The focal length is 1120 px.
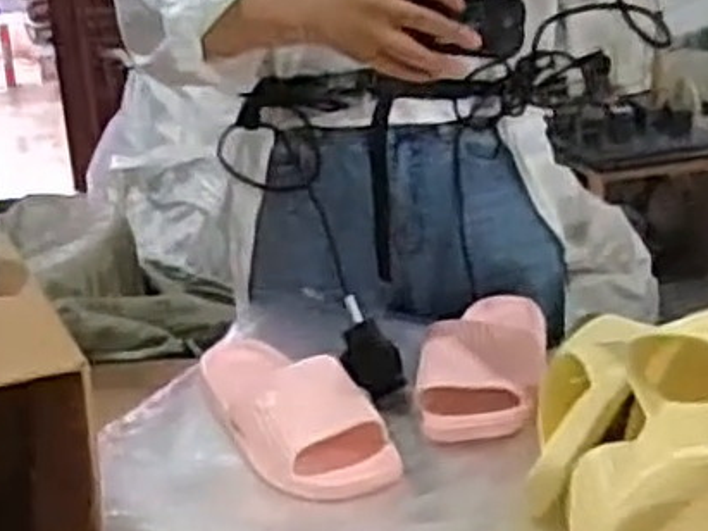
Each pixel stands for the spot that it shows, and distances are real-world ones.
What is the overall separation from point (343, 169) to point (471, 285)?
0.19 metres

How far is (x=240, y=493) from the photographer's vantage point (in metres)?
0.92

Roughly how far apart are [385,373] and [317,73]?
0.35 meters

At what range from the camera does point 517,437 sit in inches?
37.48

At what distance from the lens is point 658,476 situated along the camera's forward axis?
39.8cm

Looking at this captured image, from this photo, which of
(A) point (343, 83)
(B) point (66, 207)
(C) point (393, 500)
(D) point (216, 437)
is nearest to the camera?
(C) point (393, 500)

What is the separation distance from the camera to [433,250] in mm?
1199

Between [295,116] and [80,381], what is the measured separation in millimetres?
537

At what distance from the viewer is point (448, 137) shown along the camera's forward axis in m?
1.17

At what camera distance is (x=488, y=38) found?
0.91 metres

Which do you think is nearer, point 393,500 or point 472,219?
point 393,500

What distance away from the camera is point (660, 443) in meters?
0.81

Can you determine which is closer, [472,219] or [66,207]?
[472,219]

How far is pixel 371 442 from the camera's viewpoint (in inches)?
37.73

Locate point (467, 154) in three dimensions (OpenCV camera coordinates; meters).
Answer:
(0.120, -0.117, 1.189)

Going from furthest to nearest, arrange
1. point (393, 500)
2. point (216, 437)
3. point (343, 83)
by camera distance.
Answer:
point (343, 83) > point (216, 437) > point (393, 500)

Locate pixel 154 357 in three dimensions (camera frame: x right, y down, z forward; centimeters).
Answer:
(-23.9, 11.0, 133.0)

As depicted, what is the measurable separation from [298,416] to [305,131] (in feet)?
1.16

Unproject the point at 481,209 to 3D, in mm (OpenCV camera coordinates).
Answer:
(137, -60, 1210)

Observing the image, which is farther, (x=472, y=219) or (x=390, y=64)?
(x=472, y=219)

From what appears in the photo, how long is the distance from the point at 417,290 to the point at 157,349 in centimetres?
33.7

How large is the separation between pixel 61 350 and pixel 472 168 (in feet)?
1.93

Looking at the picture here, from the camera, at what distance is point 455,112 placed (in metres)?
1.18
